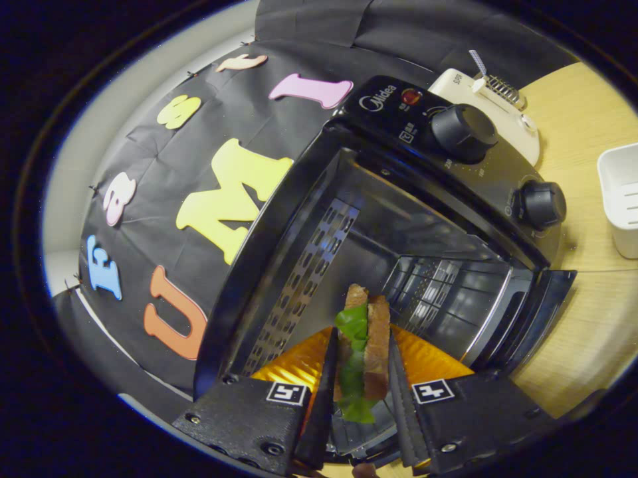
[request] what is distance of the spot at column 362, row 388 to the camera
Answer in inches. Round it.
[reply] ~3 inches
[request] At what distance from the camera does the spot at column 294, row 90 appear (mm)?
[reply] ~581 millimeters
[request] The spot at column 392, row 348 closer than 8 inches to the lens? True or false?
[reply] true
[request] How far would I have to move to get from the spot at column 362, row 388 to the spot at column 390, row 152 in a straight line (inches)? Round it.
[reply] ~5 inches
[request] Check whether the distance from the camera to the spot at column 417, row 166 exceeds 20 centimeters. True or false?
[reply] false
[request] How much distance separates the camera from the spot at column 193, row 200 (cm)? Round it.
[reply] ~60 centimeters
